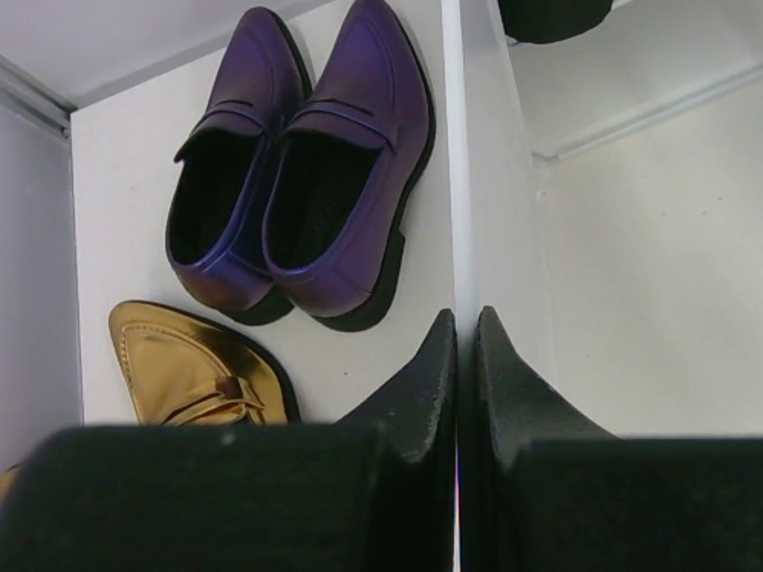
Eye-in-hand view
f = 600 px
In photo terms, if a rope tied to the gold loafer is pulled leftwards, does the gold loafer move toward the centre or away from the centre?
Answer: away from the centre
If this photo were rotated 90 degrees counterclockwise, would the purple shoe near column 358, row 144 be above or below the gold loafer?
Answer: above
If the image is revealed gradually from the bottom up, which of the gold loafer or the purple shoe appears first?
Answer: the gold loafer
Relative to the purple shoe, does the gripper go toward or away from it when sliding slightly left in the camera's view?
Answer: toward
